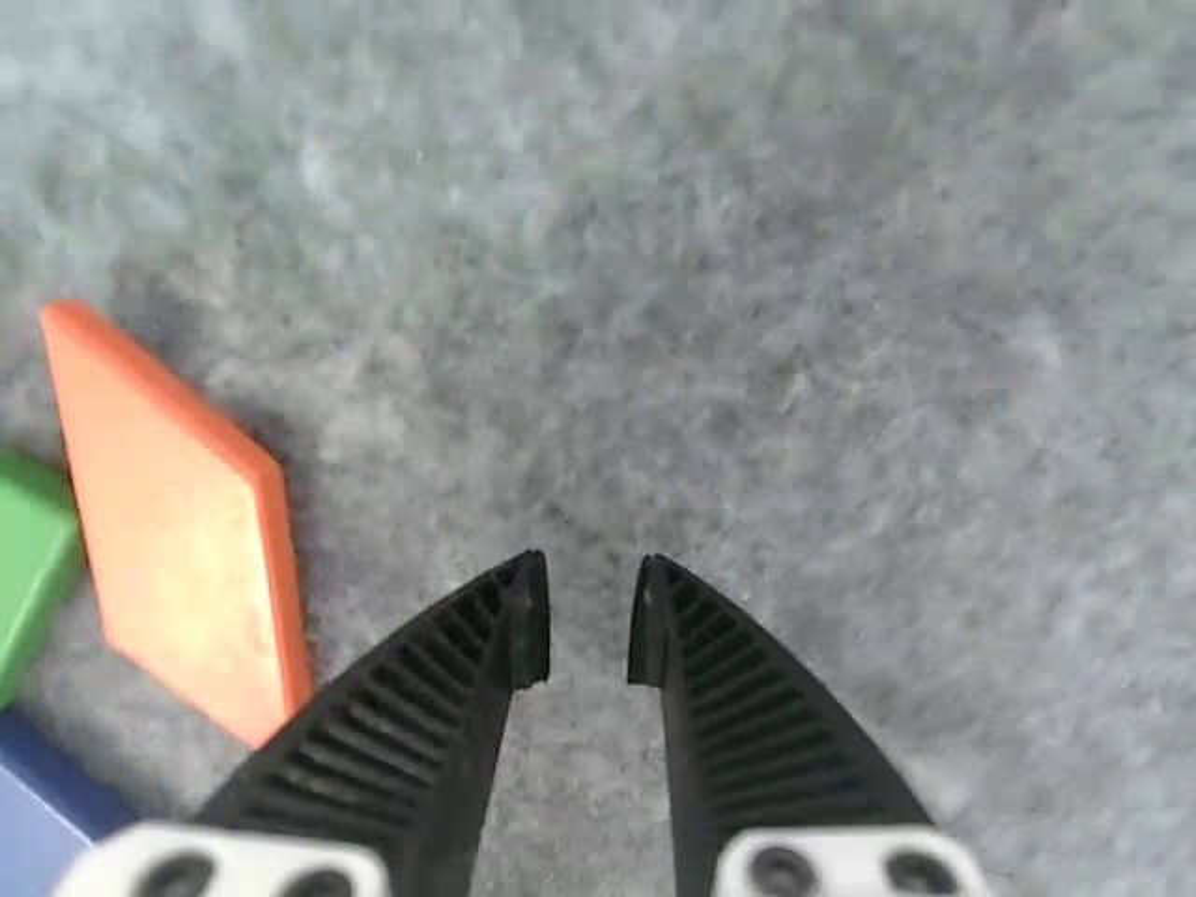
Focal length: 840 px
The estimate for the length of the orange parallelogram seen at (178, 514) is 5.4 cm.
